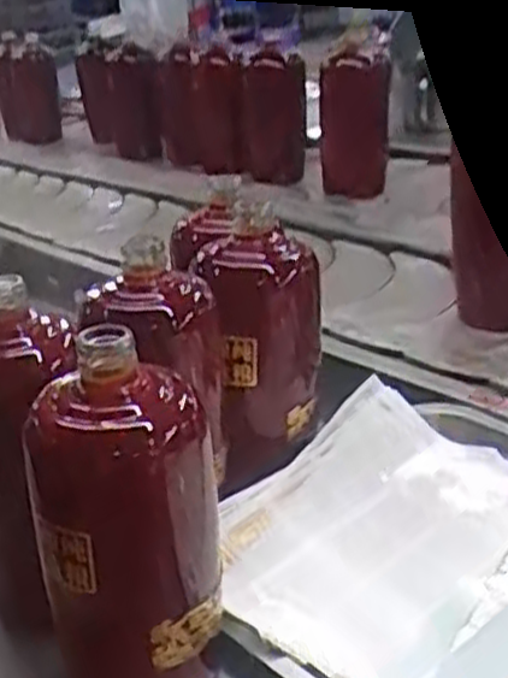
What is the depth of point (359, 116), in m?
1.104
